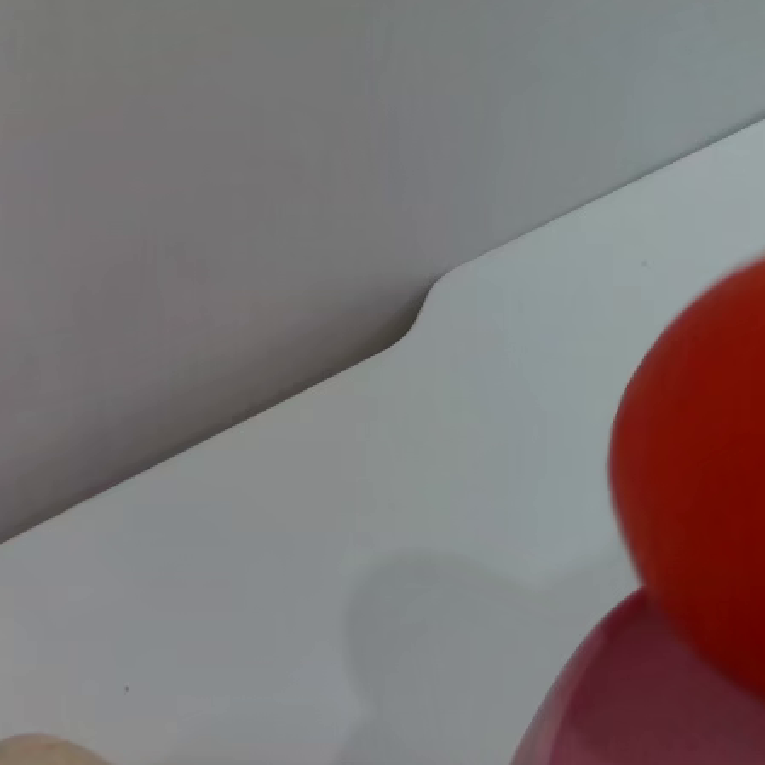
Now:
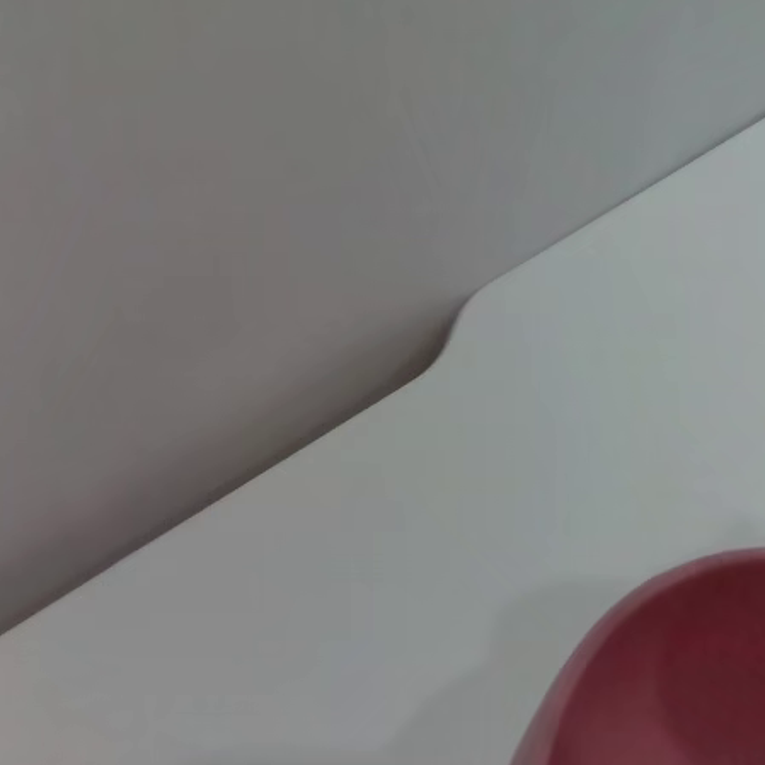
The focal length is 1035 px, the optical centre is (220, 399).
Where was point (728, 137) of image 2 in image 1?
[688, 154]
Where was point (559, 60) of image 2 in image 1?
[556, 44]
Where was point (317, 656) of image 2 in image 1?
[281, 612]
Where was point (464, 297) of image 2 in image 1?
[437, 275]
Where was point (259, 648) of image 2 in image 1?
[220, 601]
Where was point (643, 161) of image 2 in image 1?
[612, 165]
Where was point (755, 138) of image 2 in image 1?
[715, 158]
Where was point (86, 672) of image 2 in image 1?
[34, 614]
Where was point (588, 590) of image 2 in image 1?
[556, 564]
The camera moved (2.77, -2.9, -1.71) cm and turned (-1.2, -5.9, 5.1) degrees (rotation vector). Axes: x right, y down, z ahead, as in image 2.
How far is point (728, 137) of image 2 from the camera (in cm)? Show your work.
Same point in image 1: (688, 154)
Lens distortion: small
With the camera's turn undone = (688, 154) rotated by (1.2, 5.9, -5.1) degrees = (800, 69)
Parallax in x = 800 - 728 = 72 px
Pixels from centre = 800 - 220 = 580 px
Depth = (focal length × move right - pixels from centre × move ahead) / parallax = (1035 × 2.77 - 580 × (-1.71)) / 72 = (2866.95 - (-991.8)) / 72 = 3858.75 / 72 = 53.6 cm
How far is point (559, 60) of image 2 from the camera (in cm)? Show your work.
Same point in image 1: (556, 44)
Lens distortion: small
With the camera's turn undone = (556, 44) rotated by (1.2, 5.9, -5.1) degrees = (645, -29)
Parallax in y = -29 - 60 = -89 px
Pixels from centre = -29 - 399 = -428 px
Depth = (focal length × move down - pixels from centre × move ahead) / parallax = (1035 × (-2.9) - (-428) × (-1.71)) / (-89) = (-3001.5 - 731.88) / (-89) = -3733.38 / (-89) = 41.9 cm
